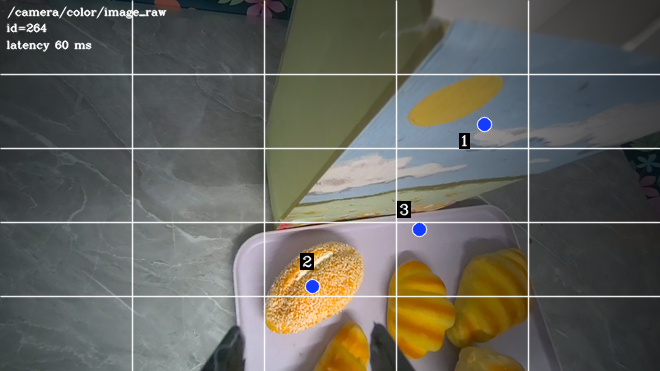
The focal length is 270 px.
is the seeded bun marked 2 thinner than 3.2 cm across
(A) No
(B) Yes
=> (A)
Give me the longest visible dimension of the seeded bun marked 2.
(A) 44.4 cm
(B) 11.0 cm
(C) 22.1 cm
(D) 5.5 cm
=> (B)
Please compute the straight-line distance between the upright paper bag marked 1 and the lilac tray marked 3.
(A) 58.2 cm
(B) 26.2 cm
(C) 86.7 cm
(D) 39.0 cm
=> (B)
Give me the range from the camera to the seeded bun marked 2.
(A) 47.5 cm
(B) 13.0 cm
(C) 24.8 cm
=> (C)
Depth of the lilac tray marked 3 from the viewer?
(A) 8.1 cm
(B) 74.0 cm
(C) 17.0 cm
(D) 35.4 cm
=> (D)
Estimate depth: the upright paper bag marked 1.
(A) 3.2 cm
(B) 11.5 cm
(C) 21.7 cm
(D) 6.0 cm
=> (B)
